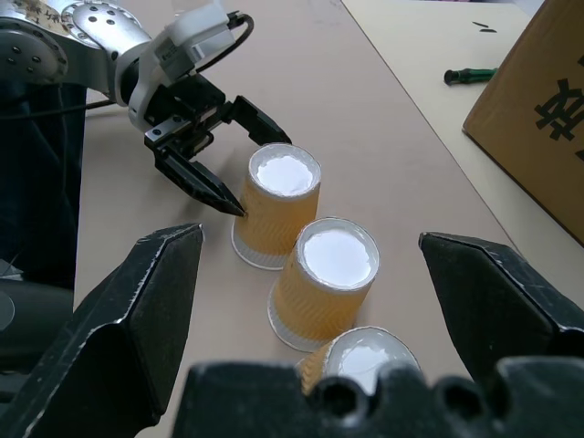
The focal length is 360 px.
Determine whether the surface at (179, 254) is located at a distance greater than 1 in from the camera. Yes
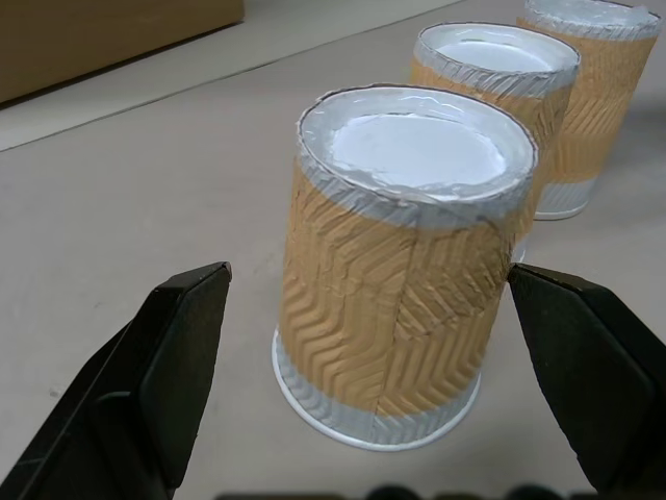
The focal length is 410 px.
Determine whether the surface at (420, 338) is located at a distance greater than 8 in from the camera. No
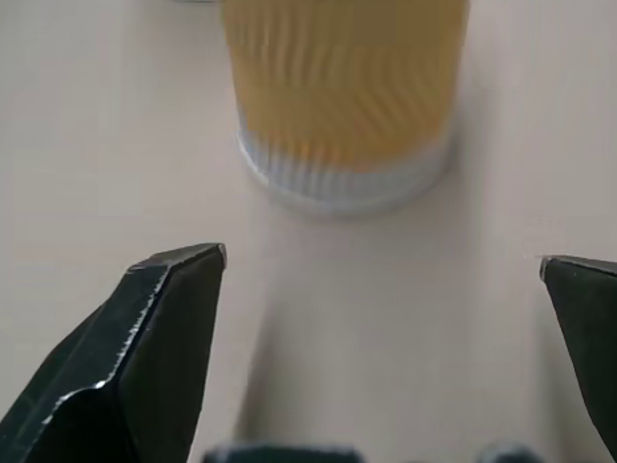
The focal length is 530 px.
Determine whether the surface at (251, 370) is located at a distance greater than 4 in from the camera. Yes
